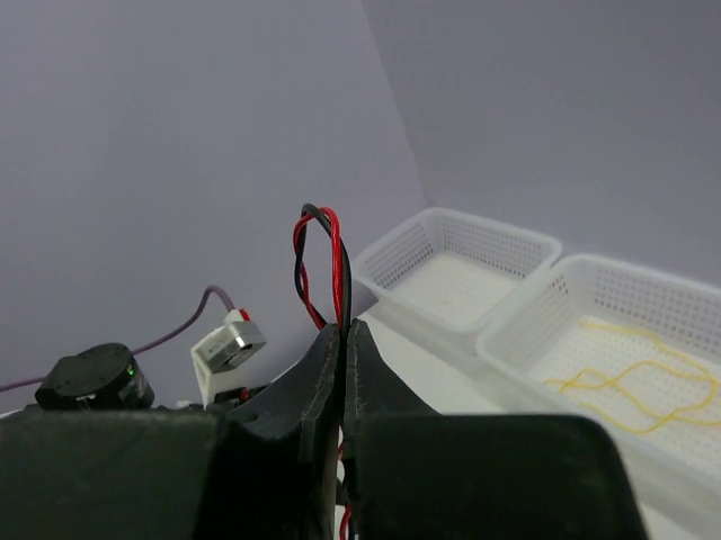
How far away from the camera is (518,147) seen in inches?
27.89

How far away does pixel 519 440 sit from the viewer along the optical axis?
0.032 meters

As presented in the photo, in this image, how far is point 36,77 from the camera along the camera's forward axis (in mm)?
574

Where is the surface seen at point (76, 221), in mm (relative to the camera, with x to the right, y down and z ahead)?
(-419, -76, 645)

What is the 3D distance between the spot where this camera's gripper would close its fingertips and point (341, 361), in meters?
0.041

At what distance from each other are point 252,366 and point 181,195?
35.6 cm

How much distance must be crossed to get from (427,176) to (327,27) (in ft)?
1.136

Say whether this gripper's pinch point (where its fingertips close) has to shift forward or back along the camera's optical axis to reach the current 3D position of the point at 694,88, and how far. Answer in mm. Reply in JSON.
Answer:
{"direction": "forward", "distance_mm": 325}

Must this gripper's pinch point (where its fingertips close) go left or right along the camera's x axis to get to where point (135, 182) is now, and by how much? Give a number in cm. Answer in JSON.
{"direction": "left", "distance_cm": 34.2}

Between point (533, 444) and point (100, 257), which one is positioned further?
point (100, 257)

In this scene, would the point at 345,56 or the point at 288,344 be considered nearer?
the point at 345,56

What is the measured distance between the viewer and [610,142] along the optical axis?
0.582 m

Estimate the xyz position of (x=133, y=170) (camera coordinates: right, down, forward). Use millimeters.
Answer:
(-347, -156, 669)

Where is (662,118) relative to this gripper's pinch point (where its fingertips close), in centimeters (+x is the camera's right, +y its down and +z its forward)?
(35.7, -20.0, 36.6)

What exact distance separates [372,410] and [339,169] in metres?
0.819

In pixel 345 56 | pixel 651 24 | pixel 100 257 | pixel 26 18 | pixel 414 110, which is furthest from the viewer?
pixel 414 110

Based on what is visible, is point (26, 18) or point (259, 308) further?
point (259, 308)

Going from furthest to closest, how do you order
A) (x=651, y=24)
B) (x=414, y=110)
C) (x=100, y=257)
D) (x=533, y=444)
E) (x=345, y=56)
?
(x=414, y=110) > (x=345, y=56) > (x=100, y=257) > (x=651, y=24) > (x=533, y=444)

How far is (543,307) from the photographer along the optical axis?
2.278 ft

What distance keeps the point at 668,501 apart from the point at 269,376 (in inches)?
26.50

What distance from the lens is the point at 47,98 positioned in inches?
23.09

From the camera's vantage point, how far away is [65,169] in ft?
2.033

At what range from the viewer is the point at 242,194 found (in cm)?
77.2

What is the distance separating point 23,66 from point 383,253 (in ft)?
2.136

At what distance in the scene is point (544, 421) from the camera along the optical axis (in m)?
0.033

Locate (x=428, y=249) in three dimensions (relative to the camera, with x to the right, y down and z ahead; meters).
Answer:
(0.148, -0.054, 1.001)

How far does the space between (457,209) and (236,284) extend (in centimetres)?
47.1
